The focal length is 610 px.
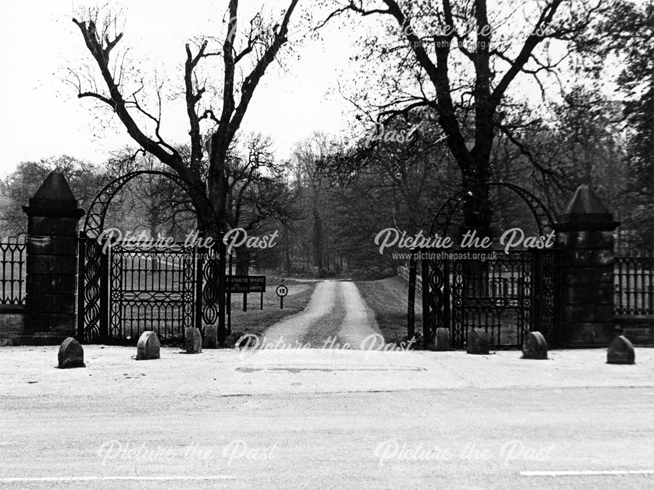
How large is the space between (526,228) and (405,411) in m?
30.7

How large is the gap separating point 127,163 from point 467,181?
610 inches

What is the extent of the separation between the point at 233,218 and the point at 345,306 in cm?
1190

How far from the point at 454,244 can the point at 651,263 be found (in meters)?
10.2

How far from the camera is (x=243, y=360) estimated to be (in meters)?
12.1

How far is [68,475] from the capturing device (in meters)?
5.58

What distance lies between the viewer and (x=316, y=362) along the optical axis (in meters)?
12.0

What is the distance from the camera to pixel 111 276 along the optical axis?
13992 millimetres

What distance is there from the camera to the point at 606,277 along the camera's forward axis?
45.1 ft

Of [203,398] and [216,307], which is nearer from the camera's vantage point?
[203,398]

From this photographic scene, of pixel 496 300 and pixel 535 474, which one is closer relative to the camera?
pixel 535 474

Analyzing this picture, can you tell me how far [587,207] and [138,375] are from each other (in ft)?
33.6

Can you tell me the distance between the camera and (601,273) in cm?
1373

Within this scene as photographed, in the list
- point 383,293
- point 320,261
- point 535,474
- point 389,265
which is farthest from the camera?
point 320,261

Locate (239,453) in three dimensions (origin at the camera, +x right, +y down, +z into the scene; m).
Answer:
(-0.89, 2.13, 6.23)

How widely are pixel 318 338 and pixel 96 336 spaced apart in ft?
21.4

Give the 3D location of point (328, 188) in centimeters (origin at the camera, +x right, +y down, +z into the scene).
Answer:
(7, -243, 2619)

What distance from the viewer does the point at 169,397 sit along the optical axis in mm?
8906

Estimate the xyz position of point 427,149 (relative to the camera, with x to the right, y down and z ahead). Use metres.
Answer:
(3.69, -3.50, 22.41)

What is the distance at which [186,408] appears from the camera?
823 centimetres

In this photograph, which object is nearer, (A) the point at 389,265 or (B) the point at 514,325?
(B) the point at 514,325

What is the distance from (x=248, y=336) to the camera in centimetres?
1609

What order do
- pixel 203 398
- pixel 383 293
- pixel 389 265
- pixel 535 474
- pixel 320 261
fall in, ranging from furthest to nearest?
pixel 320 261, pixel 389 265, pixel 383 293, pixel 203 398, pixel 535 474
